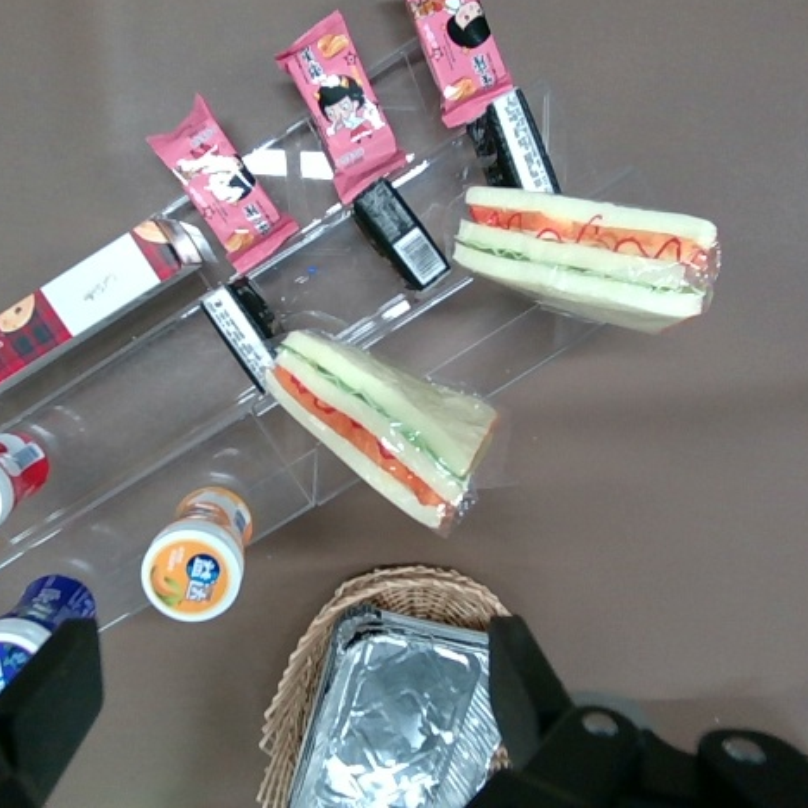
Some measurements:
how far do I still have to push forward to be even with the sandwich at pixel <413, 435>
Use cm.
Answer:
19.6 cm
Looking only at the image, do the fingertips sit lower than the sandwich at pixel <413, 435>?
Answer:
yes
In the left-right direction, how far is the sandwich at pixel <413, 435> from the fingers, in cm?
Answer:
4.6 cm right
